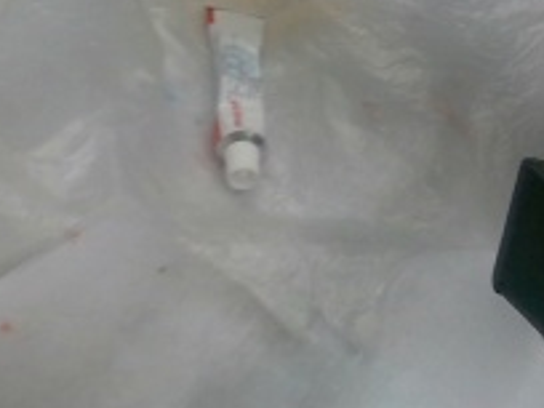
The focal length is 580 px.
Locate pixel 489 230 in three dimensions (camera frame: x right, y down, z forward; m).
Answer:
(0.095, 0.012, 0.276)

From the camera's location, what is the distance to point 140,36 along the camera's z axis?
28.3 centimetres

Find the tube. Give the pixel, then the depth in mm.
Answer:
[236,97], 265 mm

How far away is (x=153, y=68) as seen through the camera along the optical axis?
0.899ft

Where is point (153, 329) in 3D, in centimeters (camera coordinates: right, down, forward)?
(-4.2, 4.4, 20.0)

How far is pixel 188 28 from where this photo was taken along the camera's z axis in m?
0.30

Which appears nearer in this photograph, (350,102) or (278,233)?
(278,233)

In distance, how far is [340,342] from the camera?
0.716 ft

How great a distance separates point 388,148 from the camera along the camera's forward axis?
29.2 centimetres

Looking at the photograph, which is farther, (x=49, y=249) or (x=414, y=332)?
(x=414, y=332)

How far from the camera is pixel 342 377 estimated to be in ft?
0.69

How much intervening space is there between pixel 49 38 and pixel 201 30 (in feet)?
0.26

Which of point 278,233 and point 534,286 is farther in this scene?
point 278,233

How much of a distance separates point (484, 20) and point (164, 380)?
0.30 meters

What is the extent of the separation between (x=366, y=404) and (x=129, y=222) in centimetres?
11.0

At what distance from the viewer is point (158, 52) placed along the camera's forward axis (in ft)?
0.93

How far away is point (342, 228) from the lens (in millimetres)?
253
